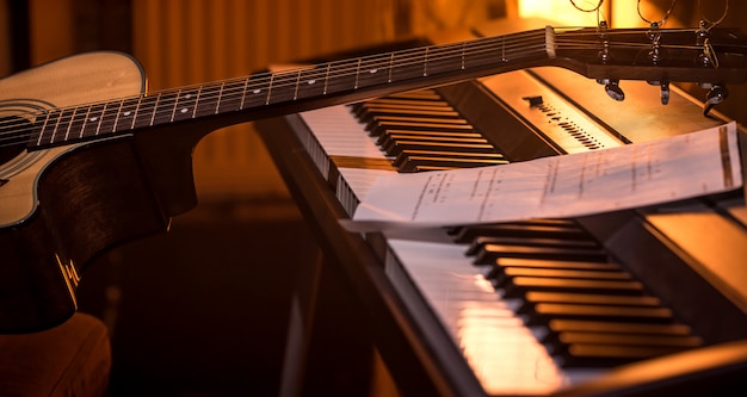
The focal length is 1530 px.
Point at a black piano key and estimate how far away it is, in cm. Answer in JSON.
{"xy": [629, 340], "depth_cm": 96.8}
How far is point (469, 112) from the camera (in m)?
1.436
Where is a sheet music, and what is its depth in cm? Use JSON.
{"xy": [557, 184], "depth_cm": 110.9}
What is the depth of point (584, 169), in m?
1.120
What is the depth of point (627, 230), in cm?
107.1
